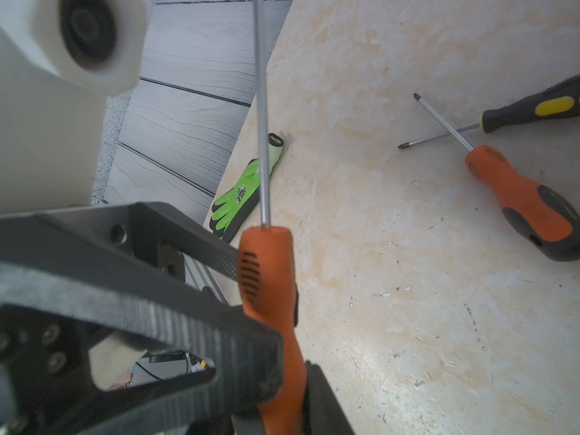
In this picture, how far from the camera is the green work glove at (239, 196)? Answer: 47.6 cm
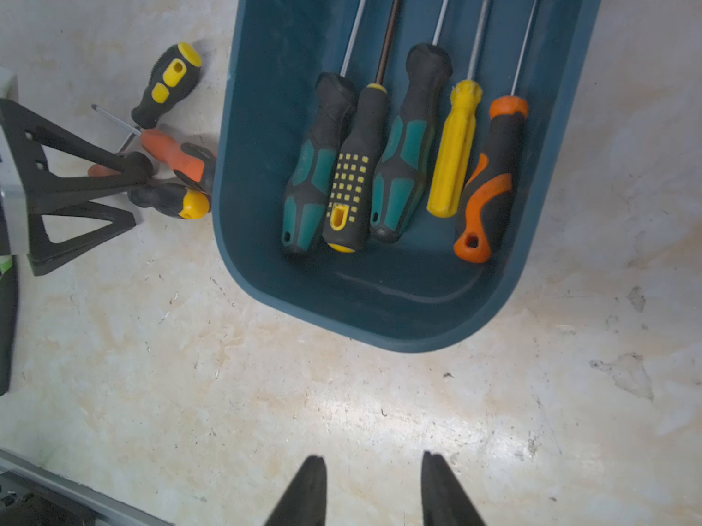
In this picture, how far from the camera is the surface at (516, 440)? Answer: 16.9 cm
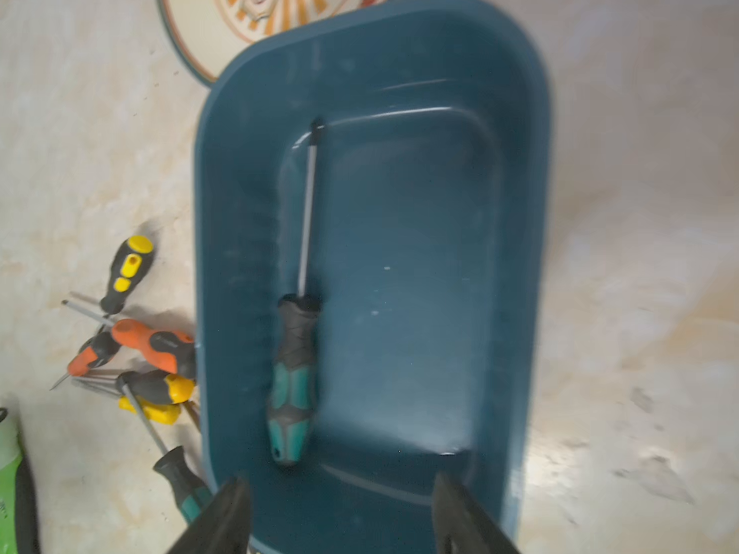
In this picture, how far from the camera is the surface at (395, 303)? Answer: 20.4 cm
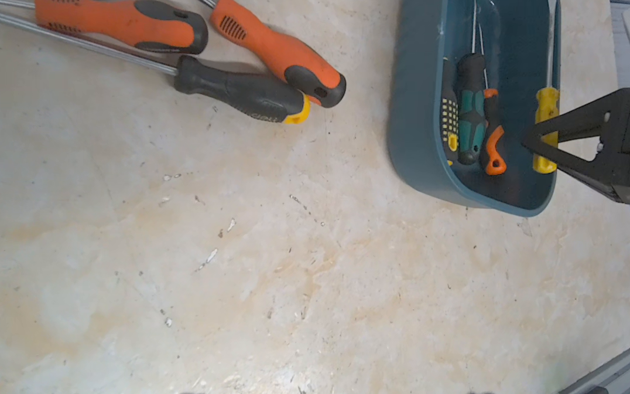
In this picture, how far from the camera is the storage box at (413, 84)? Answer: 30.0 cm
